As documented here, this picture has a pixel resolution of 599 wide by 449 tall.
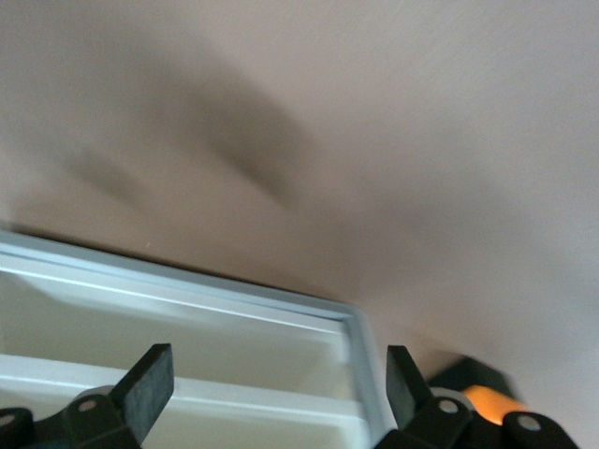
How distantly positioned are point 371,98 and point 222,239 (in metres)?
0.137

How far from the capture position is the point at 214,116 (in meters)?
0.203

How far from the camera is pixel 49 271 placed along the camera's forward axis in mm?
234

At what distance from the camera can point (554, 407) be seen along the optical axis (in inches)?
17.21

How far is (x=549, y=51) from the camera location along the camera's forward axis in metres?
0.188

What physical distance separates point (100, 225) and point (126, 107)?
91 millimetres

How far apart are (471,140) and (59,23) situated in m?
0.227

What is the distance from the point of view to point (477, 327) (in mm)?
333

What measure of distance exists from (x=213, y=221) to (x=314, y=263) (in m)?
0.081

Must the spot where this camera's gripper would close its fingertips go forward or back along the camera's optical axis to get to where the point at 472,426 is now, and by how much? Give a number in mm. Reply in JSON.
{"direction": "back", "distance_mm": 65}

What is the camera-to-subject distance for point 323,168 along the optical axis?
0.226 m

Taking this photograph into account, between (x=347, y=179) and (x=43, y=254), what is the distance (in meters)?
0.205

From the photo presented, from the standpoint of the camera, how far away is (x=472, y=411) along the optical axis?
109 millimetres

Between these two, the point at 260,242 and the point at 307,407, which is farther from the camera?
the point at 260,242

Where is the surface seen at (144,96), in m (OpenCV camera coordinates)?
(-0.085, -0.071, 0.195)

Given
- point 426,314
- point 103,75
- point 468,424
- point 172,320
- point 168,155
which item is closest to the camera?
point 468,424

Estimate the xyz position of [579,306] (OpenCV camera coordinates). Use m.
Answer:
(0.246, 0.069, 0.319)

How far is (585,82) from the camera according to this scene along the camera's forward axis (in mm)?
198

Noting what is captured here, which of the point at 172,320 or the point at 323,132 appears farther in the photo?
the point at 172,320

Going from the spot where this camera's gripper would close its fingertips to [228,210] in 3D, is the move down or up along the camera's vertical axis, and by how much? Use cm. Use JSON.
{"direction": "up", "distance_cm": 7.5}

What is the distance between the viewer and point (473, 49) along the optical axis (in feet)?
0.610

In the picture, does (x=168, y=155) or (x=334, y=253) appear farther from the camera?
(x=334, y=253)

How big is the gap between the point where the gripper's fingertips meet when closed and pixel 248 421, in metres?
0.089

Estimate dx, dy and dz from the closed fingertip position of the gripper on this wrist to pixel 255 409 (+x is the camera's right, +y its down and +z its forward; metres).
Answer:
(-0.018, 0.048, 0.055)

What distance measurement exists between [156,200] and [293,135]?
0.100 m

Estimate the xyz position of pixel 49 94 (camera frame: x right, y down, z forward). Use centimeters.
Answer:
(-13.5, -7.2, 19.2)

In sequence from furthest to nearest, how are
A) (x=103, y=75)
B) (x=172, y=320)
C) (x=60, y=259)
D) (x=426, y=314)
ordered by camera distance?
(x=426, y=314) > (x=172, y=320) > (x=60, y=259) > (x=103, y=75)
